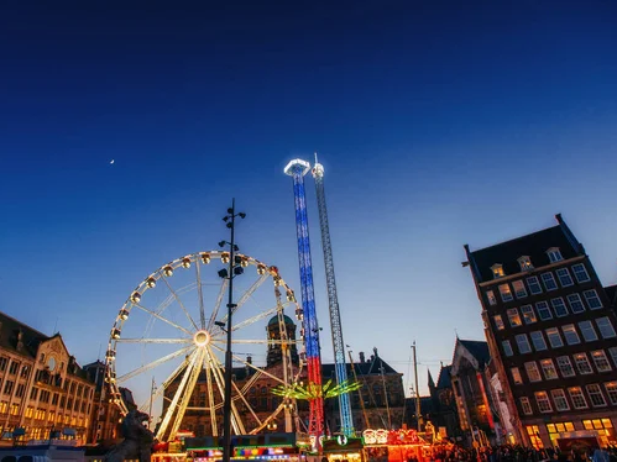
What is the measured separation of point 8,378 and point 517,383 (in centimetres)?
6143

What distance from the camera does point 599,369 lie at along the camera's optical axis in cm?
3998

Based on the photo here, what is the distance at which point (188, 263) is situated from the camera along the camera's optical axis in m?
38.3

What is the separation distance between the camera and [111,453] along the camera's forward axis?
1318 cm

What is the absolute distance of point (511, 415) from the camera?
4565 centimetres

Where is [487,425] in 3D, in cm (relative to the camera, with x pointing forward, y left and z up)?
(5930, -2613, -2846)

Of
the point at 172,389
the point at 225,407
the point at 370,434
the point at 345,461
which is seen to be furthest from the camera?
the point at 172,389

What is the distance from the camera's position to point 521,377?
4289 centimetres

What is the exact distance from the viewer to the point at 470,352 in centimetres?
6391

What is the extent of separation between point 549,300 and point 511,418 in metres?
14.1

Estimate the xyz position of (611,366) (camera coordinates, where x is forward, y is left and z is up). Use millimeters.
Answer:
(39686, -29362, -13145)

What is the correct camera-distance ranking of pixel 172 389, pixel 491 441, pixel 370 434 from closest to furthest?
pixel 370 434
pixel 491 441
pixel 172 389

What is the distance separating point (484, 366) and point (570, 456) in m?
33.6

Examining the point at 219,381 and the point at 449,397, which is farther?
the point at 449,397

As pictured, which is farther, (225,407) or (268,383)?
(268,383)

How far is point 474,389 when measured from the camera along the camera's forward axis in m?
62.7

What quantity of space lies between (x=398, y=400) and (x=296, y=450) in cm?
4799

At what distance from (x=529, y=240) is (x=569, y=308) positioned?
9869 mm

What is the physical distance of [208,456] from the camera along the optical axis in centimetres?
3160

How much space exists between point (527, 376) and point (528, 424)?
464 cm

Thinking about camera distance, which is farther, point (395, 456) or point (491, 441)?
point (491, 441)

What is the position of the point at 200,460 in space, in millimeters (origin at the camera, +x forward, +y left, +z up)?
(31708, 8578, -18232)

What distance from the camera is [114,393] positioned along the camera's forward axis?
32007 millimetres
